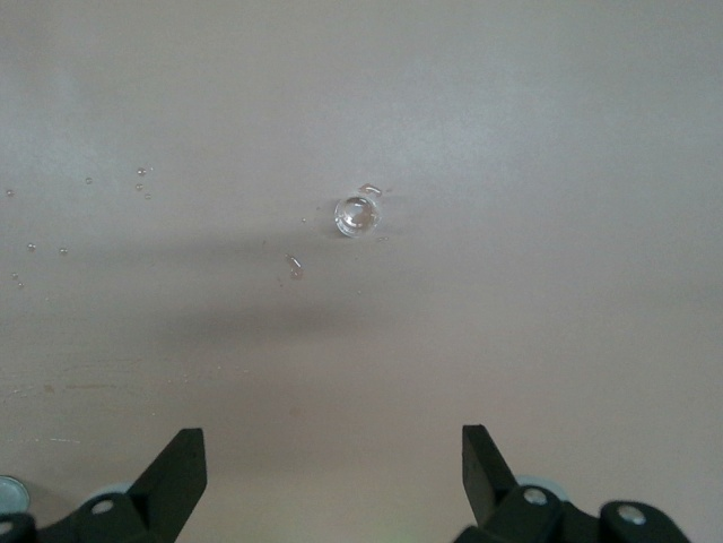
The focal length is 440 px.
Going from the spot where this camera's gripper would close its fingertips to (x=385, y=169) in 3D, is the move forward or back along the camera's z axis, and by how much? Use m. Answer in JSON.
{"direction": "forward", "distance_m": 0.385}

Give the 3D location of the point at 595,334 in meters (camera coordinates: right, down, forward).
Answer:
(0.315, 0.083, 0.591)

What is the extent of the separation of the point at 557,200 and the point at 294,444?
0.489m

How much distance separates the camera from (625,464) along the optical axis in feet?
2.070

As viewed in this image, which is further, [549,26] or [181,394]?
[181,394]

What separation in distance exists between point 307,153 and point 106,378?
0.418 meters

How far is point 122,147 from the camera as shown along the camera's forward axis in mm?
543

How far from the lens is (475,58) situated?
52.3 cm

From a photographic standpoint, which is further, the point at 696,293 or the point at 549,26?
the point at 696,293

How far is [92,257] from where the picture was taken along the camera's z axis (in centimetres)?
57.1

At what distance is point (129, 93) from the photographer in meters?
0.530

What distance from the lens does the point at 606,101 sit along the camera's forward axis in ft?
1.747

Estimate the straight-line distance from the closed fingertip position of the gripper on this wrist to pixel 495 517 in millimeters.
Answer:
74

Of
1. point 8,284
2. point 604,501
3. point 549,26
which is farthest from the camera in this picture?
point 604,501

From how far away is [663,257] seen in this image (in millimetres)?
570

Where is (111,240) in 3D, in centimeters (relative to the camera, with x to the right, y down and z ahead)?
(-33.0, -4.3, 56.7)

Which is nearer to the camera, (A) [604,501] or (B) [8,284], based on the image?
(B) [8,284]

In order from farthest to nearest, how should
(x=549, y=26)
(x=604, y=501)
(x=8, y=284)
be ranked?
(x=604, y=501) > (x=8, y=284) > (x=549, y=26)

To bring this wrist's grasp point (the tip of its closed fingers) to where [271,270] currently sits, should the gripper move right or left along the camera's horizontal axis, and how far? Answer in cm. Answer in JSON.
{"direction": "left", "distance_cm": 11.1}

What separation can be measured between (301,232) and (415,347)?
0.218m

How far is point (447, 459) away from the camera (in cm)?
63.0

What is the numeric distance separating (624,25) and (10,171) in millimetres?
777

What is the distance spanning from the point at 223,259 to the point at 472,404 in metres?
0.395

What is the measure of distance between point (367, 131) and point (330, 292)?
0.210m

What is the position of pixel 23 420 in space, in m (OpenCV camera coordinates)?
(-0.486, 0.209, 0.618)

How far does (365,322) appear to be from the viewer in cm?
58.9

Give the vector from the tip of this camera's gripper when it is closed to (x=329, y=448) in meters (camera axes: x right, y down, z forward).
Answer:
(-0.039, 0.192, 0.463)
